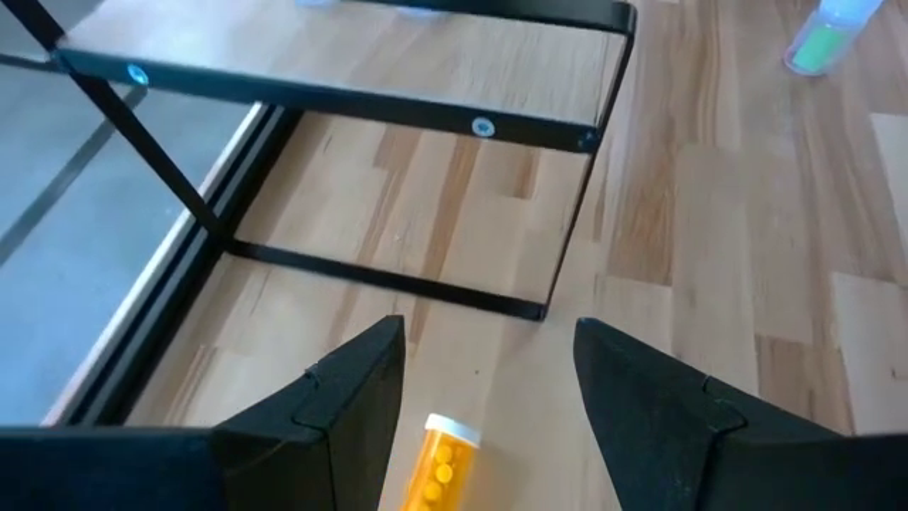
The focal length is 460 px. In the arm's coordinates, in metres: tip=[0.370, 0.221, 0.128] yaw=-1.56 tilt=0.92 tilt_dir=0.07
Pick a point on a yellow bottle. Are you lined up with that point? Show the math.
Yellow bottle: pixel (451, 440)
Going straight down, the gripper lands at: (499, 446)
Gap right in the image ≈ -0.022 m
Gap up in the image ≈ 0.000 m
Image right, in the arm's axes = (cos(yaw), sin(yaw)) = (cos(-1.56), sin(-1.56)) = (0.011, -1.000)
Image up, in the arm's axes = (-sin(yaw), cos(yaw)) = (1.000, 0.011)
Move = gap right × image right + gap up × image up = -0.022 × (0.011, -1.000) + 0.000 × (1.000, 0.011) = (0.000, 0.022) m
Target = tip + move = (0.370, 0.221) + (0.000, 0.022) = (0.370, 0.243) m
Distance to move = √(0.000² + 0.022²) = 0.022 m
Lined up (within 0.02 m)? 0.022 ≥ 0.02, so no
